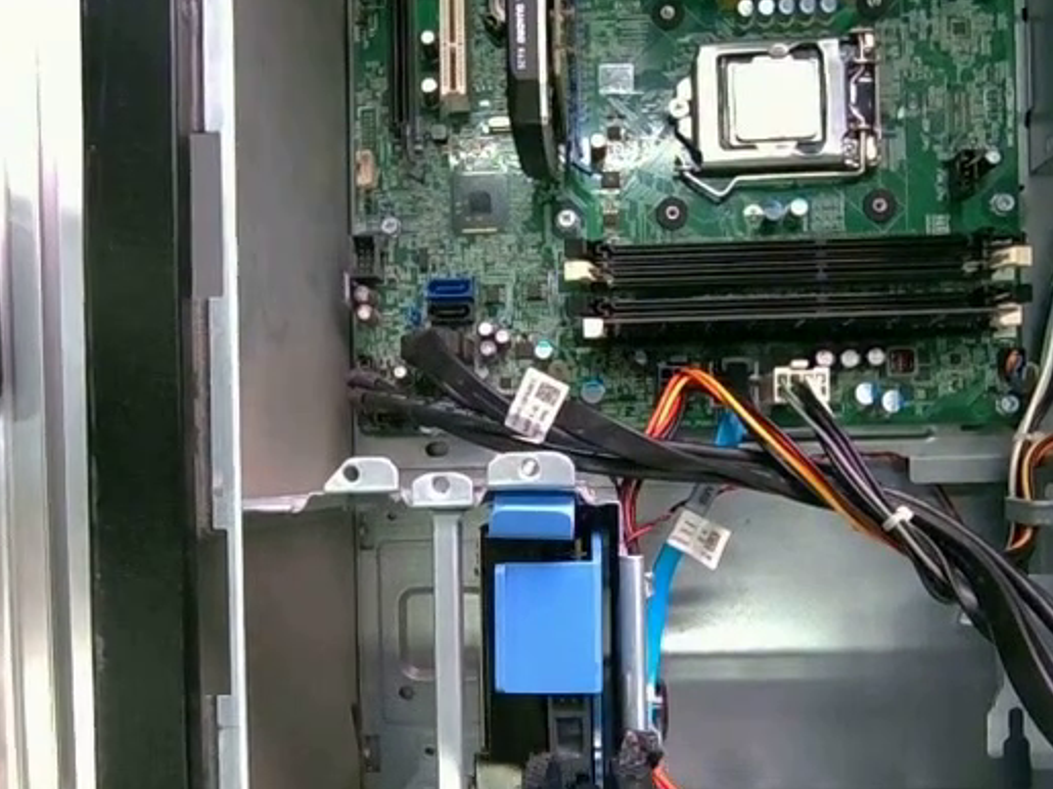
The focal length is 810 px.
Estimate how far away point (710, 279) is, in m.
0.287
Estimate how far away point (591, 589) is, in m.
0.160
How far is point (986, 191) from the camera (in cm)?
28.9
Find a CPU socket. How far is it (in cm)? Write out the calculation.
Position in the image: (786, 109)
Endpoints: (675, 125), (876, 107)
Size in pixels = √((876 − 675)² + (125 − 107)²) = 202 px
Real size ≈ 7.2 cm
Depth = focal length × real size ÷ size in pixels = 810 × 7.2 ÷ 202 = 28.9 cm
